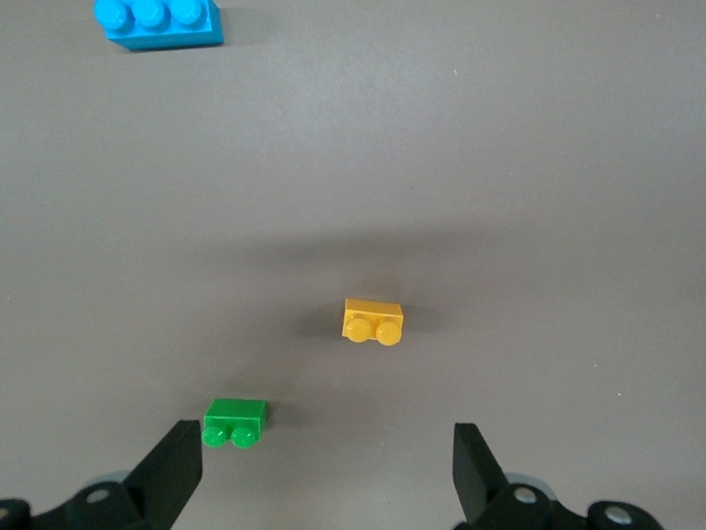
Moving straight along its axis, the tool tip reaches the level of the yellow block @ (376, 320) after 0.287 m.
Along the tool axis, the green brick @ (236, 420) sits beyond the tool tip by 0.301 m.
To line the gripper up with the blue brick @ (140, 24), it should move 0.180 m left and 0.258 m up.
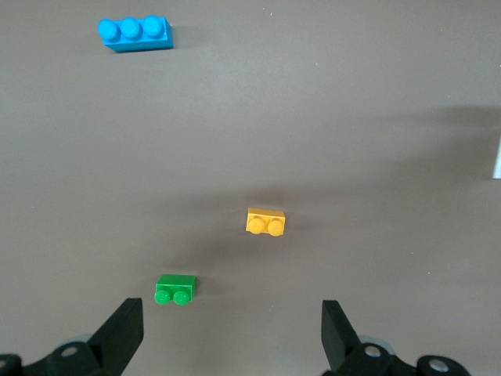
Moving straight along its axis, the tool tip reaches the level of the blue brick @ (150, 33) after 0.290 m.
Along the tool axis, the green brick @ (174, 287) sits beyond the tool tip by 0.343 m.
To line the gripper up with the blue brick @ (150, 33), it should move 0.136 m left and 0.264 m up.
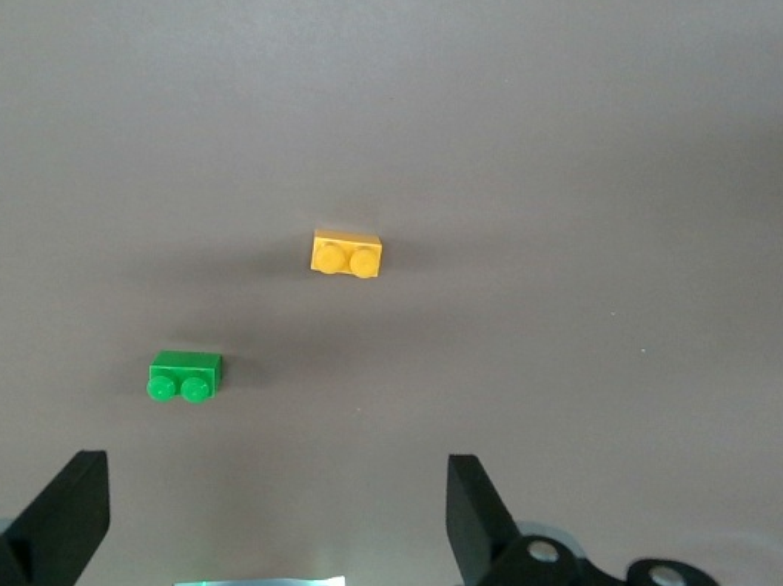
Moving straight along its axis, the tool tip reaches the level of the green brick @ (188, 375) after 0.377 m.
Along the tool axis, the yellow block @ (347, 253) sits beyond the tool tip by 0.360 m.
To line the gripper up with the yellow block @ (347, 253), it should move 0.037 m right and 0.027 m up.
